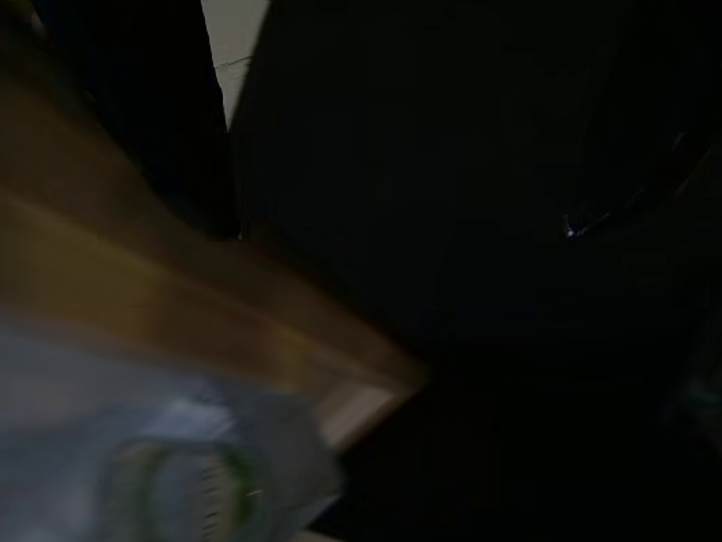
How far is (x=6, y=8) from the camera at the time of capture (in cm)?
10.5

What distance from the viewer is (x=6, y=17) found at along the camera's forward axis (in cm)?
10.5

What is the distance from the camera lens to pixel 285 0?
0.854 metres

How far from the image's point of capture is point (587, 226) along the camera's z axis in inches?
4.02
